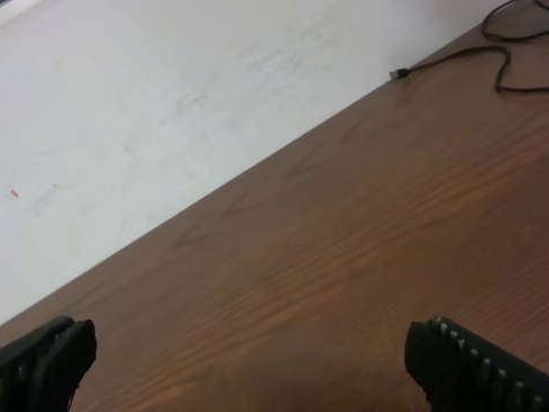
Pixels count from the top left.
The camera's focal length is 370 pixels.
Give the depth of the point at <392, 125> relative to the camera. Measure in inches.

Maybe 21 in.

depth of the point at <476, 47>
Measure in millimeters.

I'd estimate 605 mm.

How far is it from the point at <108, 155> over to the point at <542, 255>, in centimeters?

54 cm or so.

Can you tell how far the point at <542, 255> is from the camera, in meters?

Depth: 0.27 m.

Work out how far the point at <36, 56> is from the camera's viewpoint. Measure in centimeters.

It's 48 cm away.

